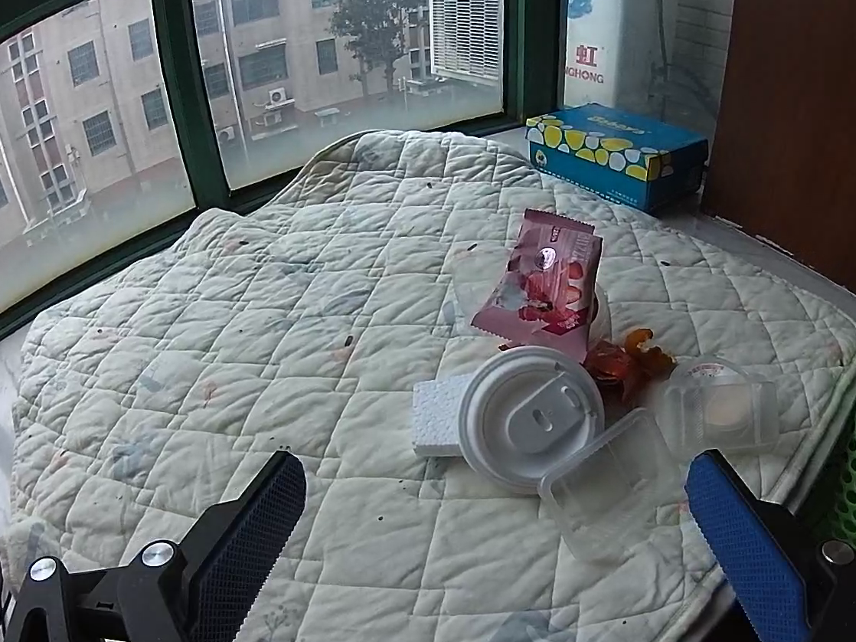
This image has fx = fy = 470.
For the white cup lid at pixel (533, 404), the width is 9 cm.
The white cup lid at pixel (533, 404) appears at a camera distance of 28 cm.
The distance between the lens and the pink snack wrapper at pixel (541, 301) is 33 cm.
